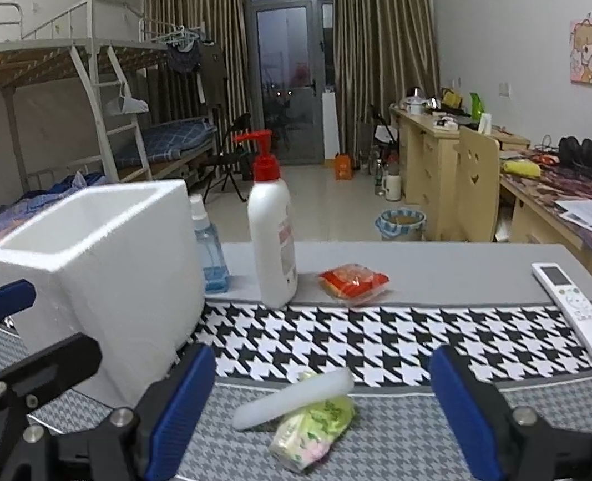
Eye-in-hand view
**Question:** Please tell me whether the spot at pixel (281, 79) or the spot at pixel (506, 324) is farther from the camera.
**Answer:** The spot at pixel (281, 79), I'd say.

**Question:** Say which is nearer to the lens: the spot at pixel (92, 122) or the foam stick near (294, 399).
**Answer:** Closer: the foam stick near (294, 399)

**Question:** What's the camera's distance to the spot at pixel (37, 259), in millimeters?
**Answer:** Looks like 201 mm.

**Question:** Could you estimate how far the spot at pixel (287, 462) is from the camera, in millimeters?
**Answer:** Around 202 mm.

